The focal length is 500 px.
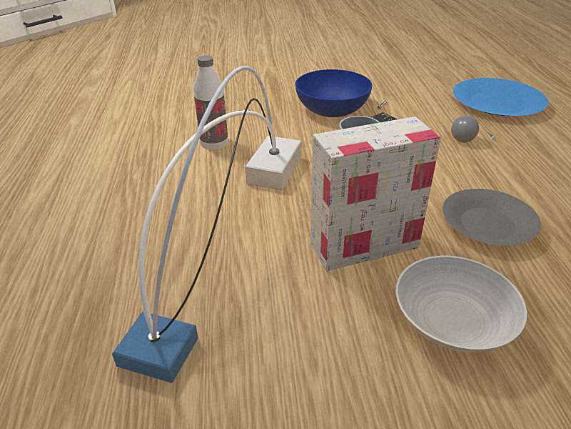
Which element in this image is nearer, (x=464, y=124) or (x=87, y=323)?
(x=87, y=323)

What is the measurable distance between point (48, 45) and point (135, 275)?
1.185m

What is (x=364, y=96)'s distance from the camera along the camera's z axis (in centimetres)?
112.9

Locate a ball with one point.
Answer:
(465, 129)

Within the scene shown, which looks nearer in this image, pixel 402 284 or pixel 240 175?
pixel 402 284

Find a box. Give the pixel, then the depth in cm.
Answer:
(370,190), 70.2 cm

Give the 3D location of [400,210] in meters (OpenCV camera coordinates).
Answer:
(0.171, -0.006, 0.745)

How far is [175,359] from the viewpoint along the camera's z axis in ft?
2.008

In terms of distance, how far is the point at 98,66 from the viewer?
146.3 cm

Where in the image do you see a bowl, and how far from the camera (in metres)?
(333, 89), 1.256 metres

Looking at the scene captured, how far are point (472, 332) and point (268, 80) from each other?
3.014 feet

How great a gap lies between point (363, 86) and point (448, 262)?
2.023ft

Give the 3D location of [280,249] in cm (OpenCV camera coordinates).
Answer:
(-0.9, 5.7, 81.1)

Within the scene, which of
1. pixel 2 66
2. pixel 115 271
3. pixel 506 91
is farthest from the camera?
pixel 2 66

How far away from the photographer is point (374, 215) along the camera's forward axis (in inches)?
28.88

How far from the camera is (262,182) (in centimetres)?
94.9

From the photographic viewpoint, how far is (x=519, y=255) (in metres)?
0.794

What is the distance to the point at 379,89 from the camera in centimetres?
131.1

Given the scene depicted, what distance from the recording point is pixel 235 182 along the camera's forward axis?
38.13 inches

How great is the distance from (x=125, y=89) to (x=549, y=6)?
1.604m
